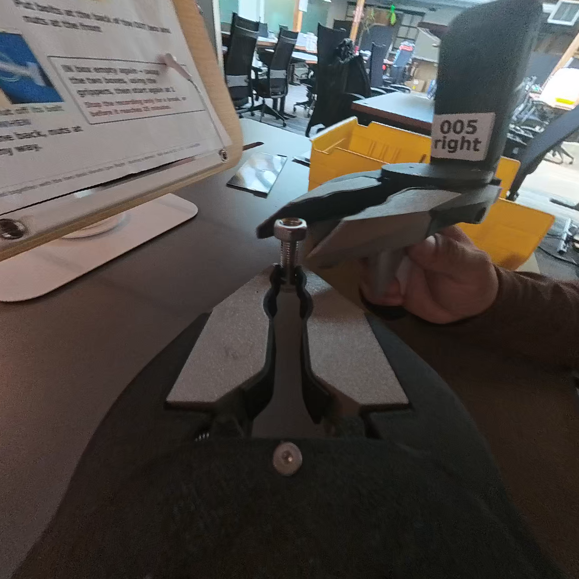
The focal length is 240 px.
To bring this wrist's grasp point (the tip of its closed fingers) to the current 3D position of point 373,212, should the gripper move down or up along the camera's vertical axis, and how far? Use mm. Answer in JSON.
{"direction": "up", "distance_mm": 22}

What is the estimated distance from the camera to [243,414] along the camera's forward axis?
0.071m

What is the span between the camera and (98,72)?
0.186 m

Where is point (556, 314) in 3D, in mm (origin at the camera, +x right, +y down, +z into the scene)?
(236, 22, 214)

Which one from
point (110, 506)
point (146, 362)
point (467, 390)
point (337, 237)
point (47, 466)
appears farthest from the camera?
point (467, 390)

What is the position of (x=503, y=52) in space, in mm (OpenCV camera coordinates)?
(115, -127, 131)

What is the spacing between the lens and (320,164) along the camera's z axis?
322 mm

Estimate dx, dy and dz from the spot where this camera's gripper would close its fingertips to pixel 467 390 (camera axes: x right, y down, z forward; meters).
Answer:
(0.155, 0.103, 0.060)

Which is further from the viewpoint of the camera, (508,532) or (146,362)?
(146,362)

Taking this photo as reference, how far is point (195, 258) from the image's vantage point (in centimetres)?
27.8

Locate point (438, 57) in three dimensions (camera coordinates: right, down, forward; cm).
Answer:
(9.4, -14.6, 15.3)

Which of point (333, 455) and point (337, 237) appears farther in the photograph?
point (337, 237)

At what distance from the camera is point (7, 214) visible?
0.452 ft

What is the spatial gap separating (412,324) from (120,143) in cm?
31.8

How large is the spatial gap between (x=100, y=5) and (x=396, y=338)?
31.4cm

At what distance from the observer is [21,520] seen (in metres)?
0.125

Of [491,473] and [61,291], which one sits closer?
[491,473]

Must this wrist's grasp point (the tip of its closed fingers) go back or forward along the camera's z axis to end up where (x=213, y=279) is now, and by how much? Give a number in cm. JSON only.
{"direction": "forward", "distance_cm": 10.8}

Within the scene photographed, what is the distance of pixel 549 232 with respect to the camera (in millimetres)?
2300

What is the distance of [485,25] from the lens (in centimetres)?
12.9

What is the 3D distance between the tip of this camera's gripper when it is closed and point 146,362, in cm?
13.8

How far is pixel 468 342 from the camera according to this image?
25.2cm

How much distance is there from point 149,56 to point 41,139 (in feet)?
0.427

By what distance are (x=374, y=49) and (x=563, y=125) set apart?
6.200 ft

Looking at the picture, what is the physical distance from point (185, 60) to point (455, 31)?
0.243m

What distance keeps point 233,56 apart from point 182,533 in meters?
2.912

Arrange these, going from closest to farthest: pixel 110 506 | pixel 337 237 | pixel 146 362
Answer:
pixel 110 506 → pixel 337 237 → pixel 146 362
